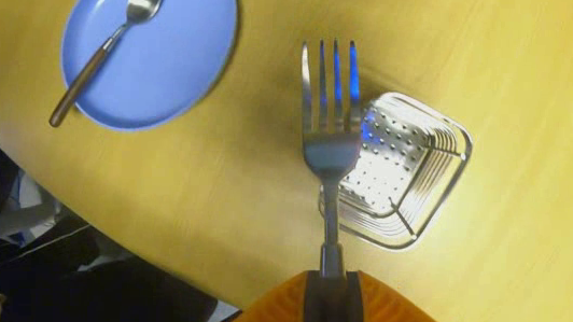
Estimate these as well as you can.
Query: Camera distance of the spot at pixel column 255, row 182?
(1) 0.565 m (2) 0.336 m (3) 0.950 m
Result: (2) 0.336 m
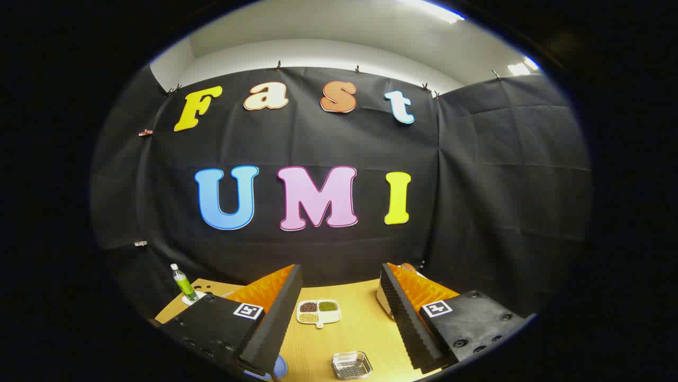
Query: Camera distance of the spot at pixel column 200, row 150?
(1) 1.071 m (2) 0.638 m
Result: (2) 0.638 m
